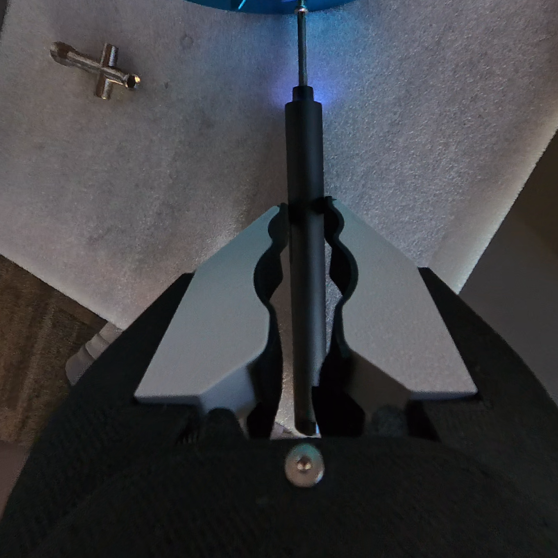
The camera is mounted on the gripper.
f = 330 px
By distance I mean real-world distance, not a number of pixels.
| the spot at [432, 201] to the spot at [5, 315] straight line | 1530 mm |
| the spot at [432, 201] distance from lens | 139 mm |
| distance to the spot at [416, 175] minus distance to the spot at [472, 411] | 76 mm |
| the spot at [5, 315] camera range | 1278 mm |
| the spot at [400, 140] camera depth | 136 mm |
